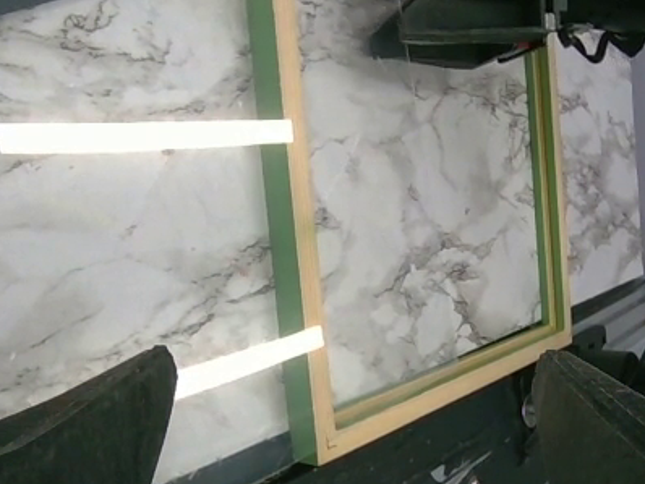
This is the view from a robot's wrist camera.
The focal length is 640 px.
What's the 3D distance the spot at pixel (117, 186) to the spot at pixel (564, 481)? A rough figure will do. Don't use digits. twenty-two centimetres
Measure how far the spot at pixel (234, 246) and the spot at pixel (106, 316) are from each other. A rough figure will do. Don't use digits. seven centimetres
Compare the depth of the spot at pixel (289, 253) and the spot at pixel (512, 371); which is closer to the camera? the spot at pixel (289, 253)
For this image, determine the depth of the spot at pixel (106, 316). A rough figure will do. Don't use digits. twenty-eight centimetres
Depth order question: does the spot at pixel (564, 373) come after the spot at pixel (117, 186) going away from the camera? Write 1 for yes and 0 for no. 0
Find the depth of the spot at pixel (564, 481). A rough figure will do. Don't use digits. twelve centimetres
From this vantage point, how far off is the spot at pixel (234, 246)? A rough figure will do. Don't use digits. thirty-two centimetres
